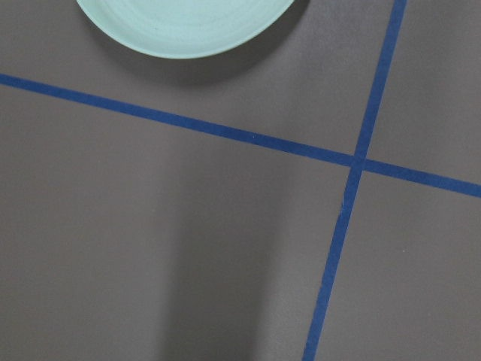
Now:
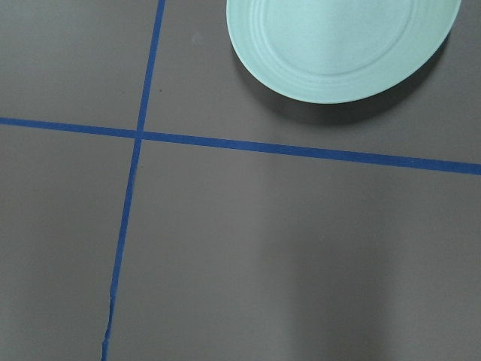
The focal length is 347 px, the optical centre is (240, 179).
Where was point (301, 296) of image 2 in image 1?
[125, 272]
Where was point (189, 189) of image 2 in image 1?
[11, 140]
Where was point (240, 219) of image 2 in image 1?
[67, 181]
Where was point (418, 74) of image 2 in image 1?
[273, 38]
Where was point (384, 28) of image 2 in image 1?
out of view
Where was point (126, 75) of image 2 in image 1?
out of view
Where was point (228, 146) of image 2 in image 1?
[61, 94]
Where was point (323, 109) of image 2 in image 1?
[169, 64]
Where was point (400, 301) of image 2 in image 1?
[223, 284]
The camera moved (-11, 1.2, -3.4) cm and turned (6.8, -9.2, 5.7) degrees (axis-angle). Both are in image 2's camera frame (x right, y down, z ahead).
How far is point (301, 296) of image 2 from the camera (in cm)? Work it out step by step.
Match in image 1: (125, 272)
Lens distortion: small
Without the rotation = (125, 272) rotated by (-6.8, 9.2, -5.7) degrees = (193, 322)
Disparity in x = 193 − 301 = -108 px
Pixels from centre = 193 − 240 = -47 px
Depth = (focal length × move right − pixels from centre × move ahead) / disparity = (347 × (-11) − (-47) × (-3.4)) / (-108) = (-3817 − 159.8) / (-108) = -3976.8 / (-108) = 36.8 cm
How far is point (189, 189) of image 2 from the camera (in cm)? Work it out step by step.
Match in image 1: (11, 140)
Lens distortion: small
Without the rotation = (11, 140) rotated by (-6.8, 9.2, -5.7) degrees = (84, 201)
Disparity in x = 84 − 189 = -105 px
Pixels from centre = 84 − 240 = -156 px
Depth = (focal length × move right − pixels from centre × move ahead) / disparity = (347 × (-11) − (-156) × (-3.4)) / (-105) = (-3817 − 530.4) / (-105) = -4347.4 / (-105) = 41.4 cm
